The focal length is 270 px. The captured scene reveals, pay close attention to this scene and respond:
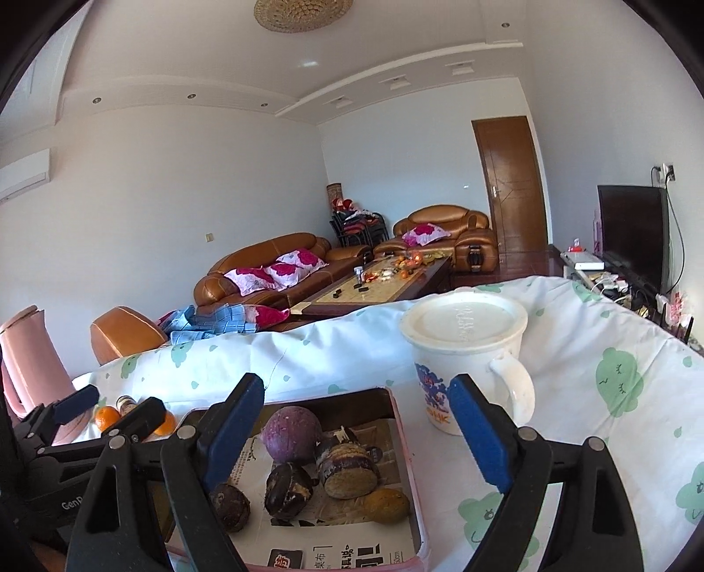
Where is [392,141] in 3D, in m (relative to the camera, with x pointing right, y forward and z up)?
(0.597, 3.733, 2.586)

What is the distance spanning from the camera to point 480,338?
16.7 cm

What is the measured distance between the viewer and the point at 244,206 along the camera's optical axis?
2996mm

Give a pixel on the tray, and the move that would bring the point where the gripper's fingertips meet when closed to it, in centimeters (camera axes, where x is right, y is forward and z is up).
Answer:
[403, 445], offset (2.8, 1.8, -5.0)

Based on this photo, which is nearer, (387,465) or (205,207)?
(387,465)

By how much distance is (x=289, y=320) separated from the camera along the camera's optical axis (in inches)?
65.24

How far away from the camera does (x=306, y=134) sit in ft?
12.96

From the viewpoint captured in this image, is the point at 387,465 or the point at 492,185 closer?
the point at 387,465

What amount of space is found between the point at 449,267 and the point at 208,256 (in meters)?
2.44

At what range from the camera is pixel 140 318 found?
1.09 m

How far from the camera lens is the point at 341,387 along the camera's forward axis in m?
0.28

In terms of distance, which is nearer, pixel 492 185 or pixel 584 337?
pixel 584 337

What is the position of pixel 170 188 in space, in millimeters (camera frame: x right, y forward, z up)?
(-1914, 2132, 1192)

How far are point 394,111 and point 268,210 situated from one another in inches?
101.15

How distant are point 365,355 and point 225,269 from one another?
8.706 feet

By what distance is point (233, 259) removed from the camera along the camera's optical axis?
2653mm

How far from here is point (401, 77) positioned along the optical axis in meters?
2.71

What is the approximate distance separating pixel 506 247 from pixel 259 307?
361.9 centimetres
